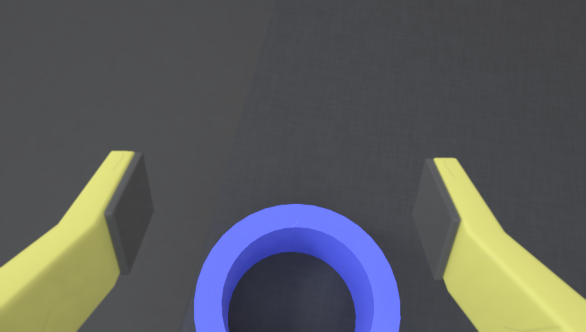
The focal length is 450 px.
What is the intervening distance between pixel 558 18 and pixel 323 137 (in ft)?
0.804

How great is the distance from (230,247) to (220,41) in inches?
47.60

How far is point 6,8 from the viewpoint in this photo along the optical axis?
1.355m

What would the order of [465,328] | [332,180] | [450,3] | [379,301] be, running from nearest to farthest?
[379,301] < [465,328] < [332,180] < [450,3]

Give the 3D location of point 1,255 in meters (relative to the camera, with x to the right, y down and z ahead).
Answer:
(-0.669, 0.205, 1.032)

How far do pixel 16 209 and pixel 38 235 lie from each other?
0.090 meters

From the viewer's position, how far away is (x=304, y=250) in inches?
10.93

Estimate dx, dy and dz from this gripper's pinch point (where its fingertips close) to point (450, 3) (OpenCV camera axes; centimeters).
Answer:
(13.9, -14.6, 26.6)

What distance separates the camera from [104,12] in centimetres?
137.3

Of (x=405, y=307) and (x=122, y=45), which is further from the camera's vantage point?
(x=122, y=45)

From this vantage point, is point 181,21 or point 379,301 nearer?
point 379,301

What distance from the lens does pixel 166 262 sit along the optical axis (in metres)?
1.050

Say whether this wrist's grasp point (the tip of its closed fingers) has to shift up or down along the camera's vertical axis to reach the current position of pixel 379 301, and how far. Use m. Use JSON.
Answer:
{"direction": "down", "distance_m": 0.063}

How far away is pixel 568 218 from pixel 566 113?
3.52 inches

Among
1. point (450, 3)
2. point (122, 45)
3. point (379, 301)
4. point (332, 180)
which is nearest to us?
point (379, 301)

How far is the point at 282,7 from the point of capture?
1.232 ft

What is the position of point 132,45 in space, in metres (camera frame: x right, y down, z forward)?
(-0.473, -0.353, 1.323)

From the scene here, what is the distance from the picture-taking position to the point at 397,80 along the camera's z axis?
34.9 cm

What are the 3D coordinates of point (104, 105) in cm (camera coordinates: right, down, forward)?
(-51.6, -16.5, 122.7)

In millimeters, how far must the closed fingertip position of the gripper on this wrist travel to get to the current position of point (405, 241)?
189

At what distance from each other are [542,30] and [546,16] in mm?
17

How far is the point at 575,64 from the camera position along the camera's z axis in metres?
0.368

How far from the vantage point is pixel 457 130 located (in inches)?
13.08

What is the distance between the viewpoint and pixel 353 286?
263 mm

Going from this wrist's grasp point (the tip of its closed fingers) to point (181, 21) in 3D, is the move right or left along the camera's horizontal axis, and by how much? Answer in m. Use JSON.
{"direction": "left", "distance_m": 0.339}

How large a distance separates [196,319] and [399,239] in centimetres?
14.0
